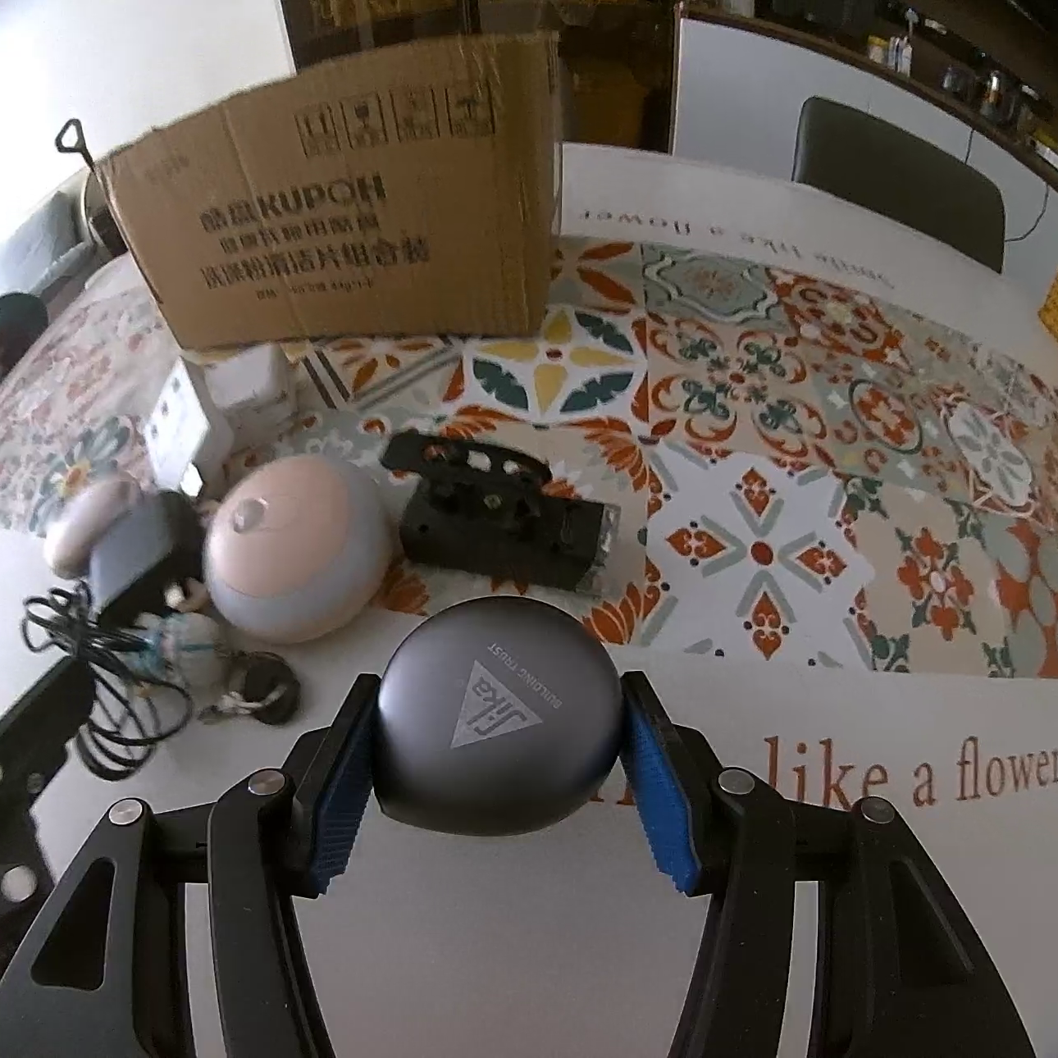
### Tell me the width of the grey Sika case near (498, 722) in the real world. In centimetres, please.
5.0 centimetres

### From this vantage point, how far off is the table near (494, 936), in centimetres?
11.7 centimetres

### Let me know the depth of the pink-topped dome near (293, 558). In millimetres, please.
148 millimetres

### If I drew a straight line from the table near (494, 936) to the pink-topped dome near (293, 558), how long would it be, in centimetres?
13.0 centimetres

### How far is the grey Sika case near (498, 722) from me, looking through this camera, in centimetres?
9.5 centimetres

